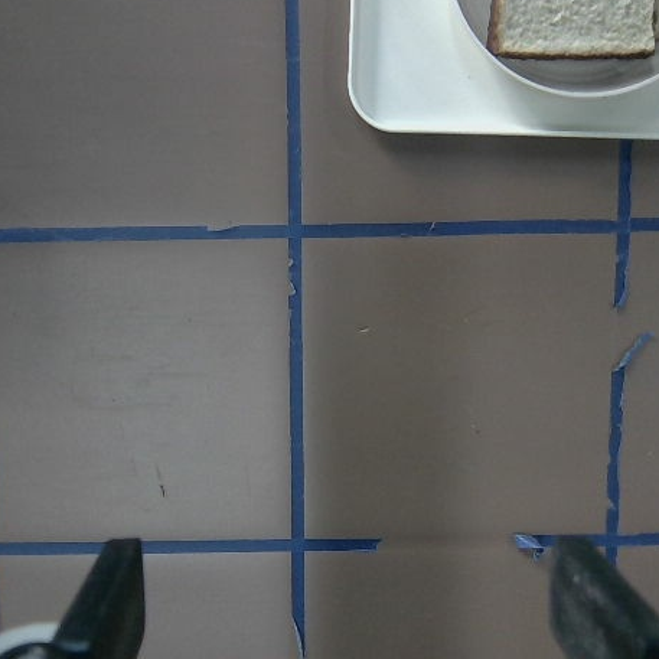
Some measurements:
tool tip to the bread at (550, 10) along axis: 12.2 in.
lateral correction for the bread at (550, 10): Right.
the bread at (550, 10) offset above or below gripper aim (wrist camera): Up 8.9 in.
